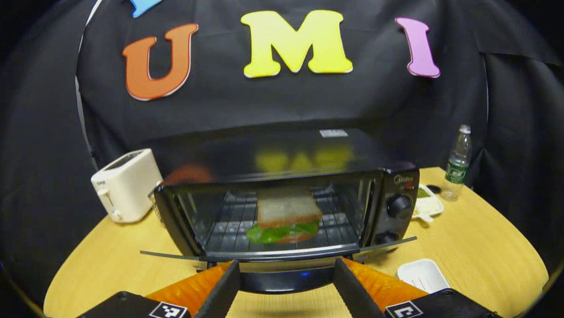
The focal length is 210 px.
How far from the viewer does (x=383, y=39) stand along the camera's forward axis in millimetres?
531

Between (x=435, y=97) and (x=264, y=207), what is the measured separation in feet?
2.484

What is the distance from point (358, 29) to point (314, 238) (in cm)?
72.4

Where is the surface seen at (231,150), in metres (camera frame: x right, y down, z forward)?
(-0.088, -0.017, 0.351)

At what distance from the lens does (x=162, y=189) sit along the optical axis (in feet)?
0.735

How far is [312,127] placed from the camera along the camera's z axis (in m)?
0.639

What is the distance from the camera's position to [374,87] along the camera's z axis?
594 millimetres

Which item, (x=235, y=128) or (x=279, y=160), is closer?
(x=279, y=160)

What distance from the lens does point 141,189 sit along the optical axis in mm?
481

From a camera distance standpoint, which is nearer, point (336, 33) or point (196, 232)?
point (196, 232)

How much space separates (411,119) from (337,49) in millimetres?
377

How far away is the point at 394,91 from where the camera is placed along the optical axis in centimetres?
59.1

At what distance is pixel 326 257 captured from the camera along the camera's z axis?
27.8 centimetres

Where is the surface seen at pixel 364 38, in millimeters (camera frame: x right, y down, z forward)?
(268, -469, 548)

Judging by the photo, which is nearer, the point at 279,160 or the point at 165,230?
the point at 279,160

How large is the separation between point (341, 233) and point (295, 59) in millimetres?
565

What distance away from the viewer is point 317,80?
59.7cm

